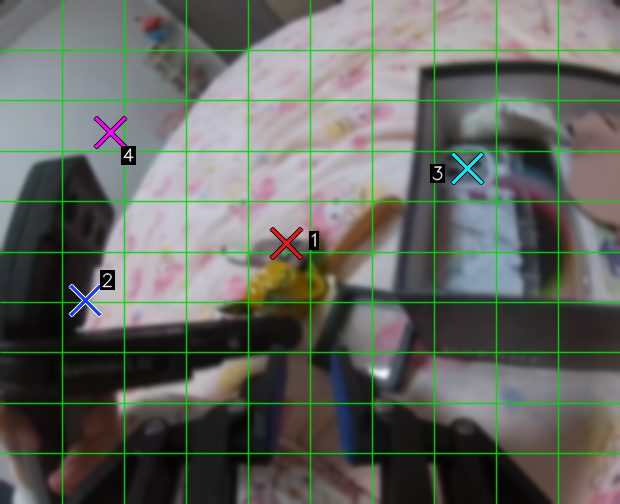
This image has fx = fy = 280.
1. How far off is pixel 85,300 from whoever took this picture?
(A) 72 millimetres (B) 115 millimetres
B
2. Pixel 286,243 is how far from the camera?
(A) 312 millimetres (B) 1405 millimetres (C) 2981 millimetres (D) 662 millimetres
A
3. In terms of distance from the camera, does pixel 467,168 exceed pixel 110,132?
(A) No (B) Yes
A
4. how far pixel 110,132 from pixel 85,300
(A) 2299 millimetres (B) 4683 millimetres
A
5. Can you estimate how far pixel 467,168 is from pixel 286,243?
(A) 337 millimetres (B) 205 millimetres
B
